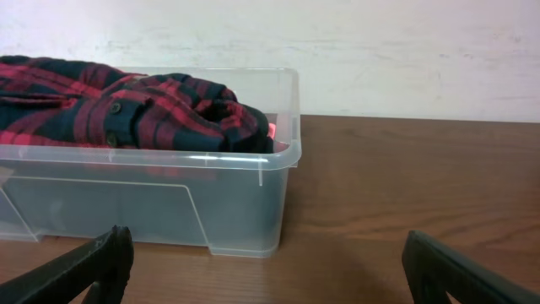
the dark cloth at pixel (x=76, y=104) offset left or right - Left 16.1 centimetres.
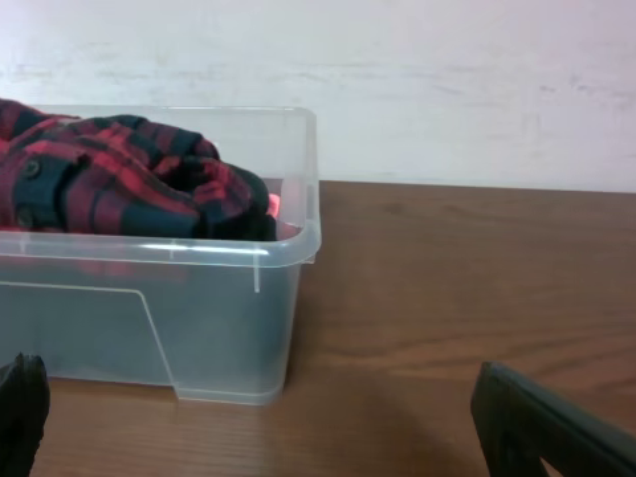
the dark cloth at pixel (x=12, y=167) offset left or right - Left 12.5 centimetres.
